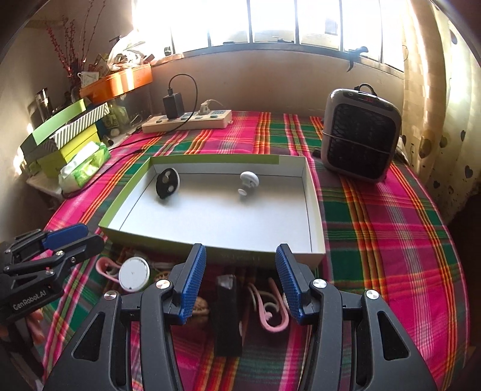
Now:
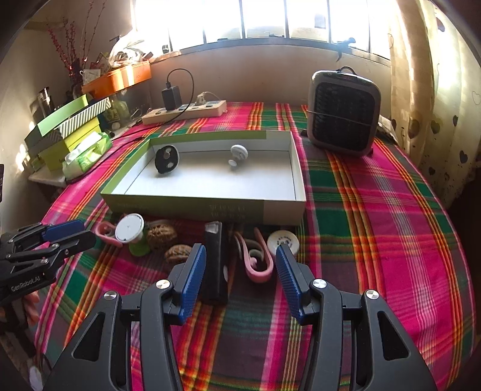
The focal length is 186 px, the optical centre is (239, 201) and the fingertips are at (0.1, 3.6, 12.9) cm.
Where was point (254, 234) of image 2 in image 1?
[269, 284]
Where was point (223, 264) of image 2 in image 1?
[238, 319]
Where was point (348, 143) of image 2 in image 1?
[364, 170]
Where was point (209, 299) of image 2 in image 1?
[222, 344]
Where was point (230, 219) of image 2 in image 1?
[242, 264]
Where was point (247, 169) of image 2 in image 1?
[257, 200]
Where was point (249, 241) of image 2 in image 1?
[264, 294]
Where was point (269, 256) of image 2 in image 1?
[284, 310]
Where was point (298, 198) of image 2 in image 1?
[314, 241]
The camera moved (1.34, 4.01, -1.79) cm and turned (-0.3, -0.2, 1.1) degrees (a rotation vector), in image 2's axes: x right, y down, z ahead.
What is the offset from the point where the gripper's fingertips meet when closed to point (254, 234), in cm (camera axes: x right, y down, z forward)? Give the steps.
In image 1: (269, 284)
Lens distortion: too large to triangulate
Depth by eye ≈ 16.0 cm
Right of the camera = (x - centre x) · depth / focal length = (254 - 239) · 16.0 / 186 = 1.3 cm
Down from the camera = (y - centre y) · depth / focal length = (234 - 201) · 16.0 / 186 = 2.8 cm
From the fingertips = (right, down, depth) - fingertips = (1.3, 2.8, 16.0) - (0.1, 3.6, 12.9) = (1.2, -0.8, 3.1) cm
Between the fingers? no
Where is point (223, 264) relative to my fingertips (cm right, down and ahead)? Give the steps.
In image 1: (238, 319)
Lens distortion: too large to triangulate
Depth by eye ≈ 13.3 cm
Right of the camera ≈ -1.2 cm
Down from the camera ≈ 4.7 cm
From the fingertips = (right, down, depth) - fingertips = (-1.2, 4.7, 13.3) - (0.1, 3.6, 12.9) = (-1.3, 1.1, 0.4) cm
Between the fingers? maybe
